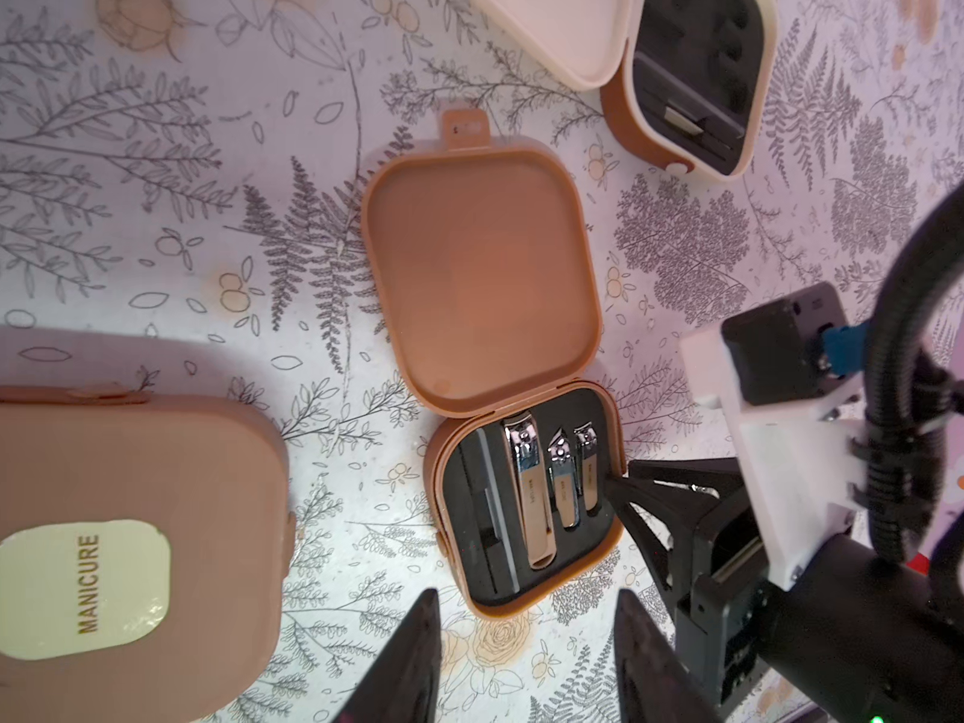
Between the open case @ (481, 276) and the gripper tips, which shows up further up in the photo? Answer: the open case @ (481, 276)
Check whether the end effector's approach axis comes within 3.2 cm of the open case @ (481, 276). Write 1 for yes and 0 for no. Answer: 0
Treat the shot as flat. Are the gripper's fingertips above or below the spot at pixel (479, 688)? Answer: above
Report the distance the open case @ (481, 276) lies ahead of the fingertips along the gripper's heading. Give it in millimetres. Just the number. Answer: 123
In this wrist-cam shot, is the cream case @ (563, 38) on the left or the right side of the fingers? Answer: right
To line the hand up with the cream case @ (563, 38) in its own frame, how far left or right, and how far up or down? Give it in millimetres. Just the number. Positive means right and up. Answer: 13, 130
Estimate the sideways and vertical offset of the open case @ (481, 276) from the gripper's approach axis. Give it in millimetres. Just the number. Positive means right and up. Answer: -24, 41
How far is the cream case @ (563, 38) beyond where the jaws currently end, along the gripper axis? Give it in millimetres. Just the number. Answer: 150
